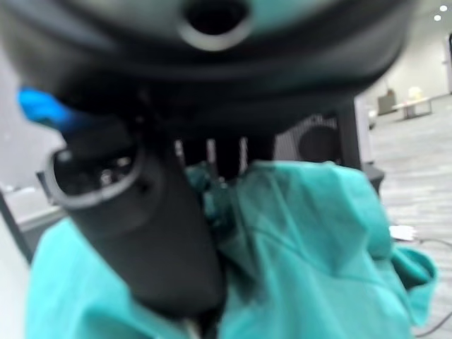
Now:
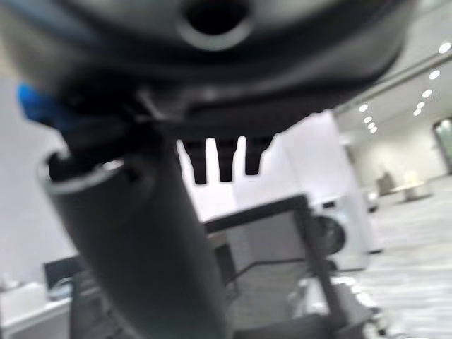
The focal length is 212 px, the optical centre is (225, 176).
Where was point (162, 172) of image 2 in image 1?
on the gripper
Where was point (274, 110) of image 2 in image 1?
on the gripper
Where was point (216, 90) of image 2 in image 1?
moved
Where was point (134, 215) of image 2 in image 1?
on the gripper
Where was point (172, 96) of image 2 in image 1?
on the gripper
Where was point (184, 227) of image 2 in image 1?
on the gripper
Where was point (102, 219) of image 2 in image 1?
on the gripper
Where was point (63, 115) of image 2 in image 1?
on the gripper
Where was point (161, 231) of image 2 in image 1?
on the gripper
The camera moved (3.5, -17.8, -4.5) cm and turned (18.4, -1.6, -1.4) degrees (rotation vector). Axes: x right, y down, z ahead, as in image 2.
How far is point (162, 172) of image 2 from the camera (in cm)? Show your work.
Same point in image 1: it moves with the camera, so can't triangulate
Depth ≈ 7.1 cm
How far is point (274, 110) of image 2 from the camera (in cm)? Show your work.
Same point in image 1: it moves with the camera, so can't triangulate
Depth ≈ 6.1 cm
